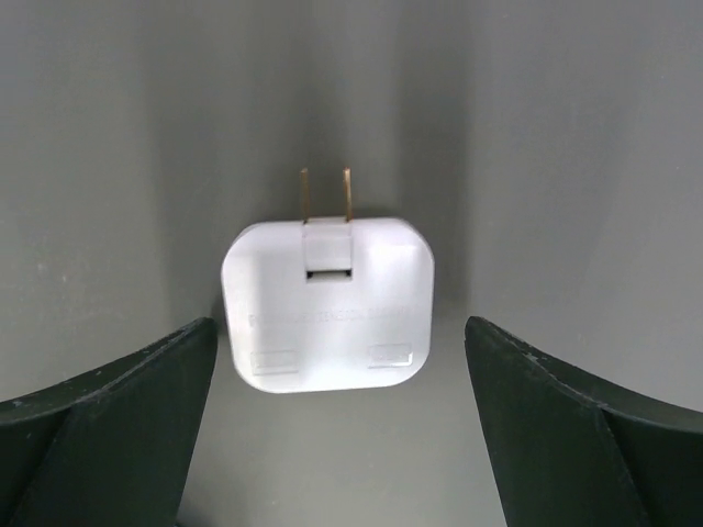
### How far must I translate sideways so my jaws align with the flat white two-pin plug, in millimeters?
4 to the left

